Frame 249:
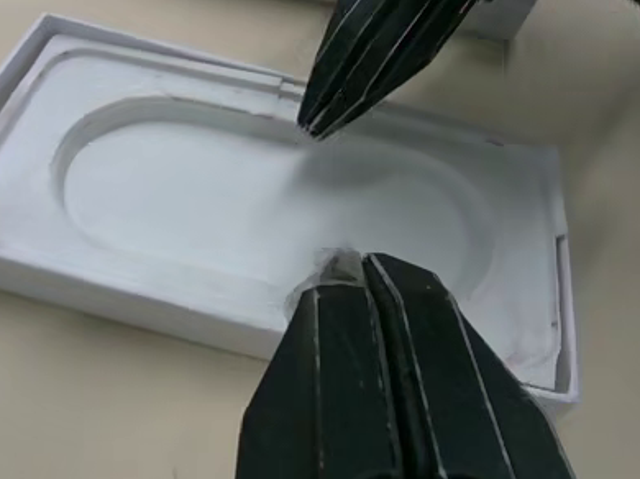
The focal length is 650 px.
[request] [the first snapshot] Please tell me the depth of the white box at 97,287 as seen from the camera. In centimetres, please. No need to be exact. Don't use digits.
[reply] seventeen centimetres
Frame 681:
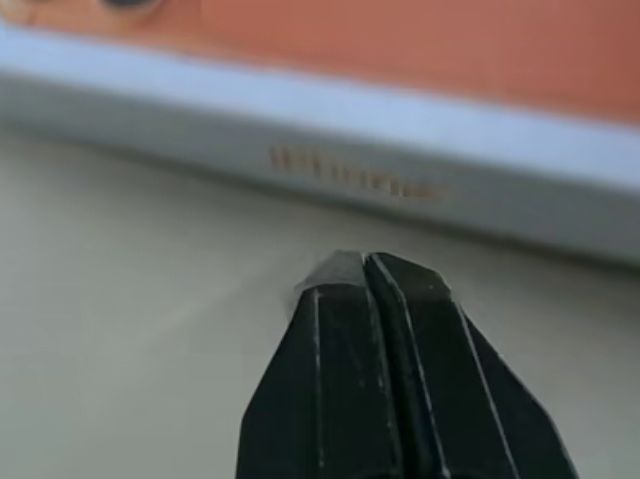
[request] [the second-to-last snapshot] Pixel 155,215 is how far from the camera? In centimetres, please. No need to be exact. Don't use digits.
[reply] nineteen centimetres
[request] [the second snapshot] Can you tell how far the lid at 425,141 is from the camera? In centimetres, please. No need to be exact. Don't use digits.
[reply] ten centimetres
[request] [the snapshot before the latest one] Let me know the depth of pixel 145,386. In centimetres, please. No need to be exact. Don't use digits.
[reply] seventeen centimetres
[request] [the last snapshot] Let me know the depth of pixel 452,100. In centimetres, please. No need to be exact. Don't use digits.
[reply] ten centimetres
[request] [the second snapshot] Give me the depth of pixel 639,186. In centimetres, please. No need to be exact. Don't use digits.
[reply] ten centimetres
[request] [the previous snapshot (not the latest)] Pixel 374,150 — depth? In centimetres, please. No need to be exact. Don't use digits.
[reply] twenty-two centimetres
